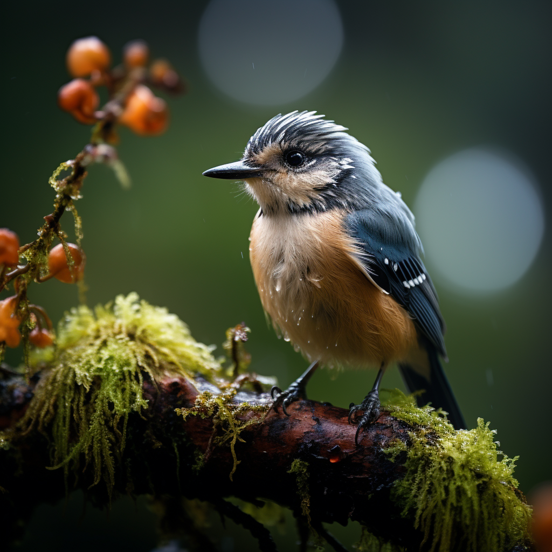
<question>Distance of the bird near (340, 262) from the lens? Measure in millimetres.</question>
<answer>174 mm.</answer>
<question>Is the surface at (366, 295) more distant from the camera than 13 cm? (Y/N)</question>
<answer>Y.</answer>
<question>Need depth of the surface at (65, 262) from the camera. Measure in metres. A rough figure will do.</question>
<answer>0.15 m.</answer>
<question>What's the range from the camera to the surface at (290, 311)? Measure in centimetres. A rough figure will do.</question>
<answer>18 cm.</answer>
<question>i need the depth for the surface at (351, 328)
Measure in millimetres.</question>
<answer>177 mm.</answer>
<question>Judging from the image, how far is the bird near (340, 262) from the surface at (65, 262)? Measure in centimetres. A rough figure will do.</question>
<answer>8 cm.</answer>
